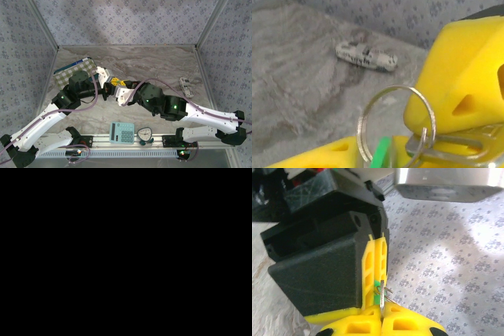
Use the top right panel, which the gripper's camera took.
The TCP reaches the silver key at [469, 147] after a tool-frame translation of 2.2cm to the right, 2.4cm up and 2.2cm back.
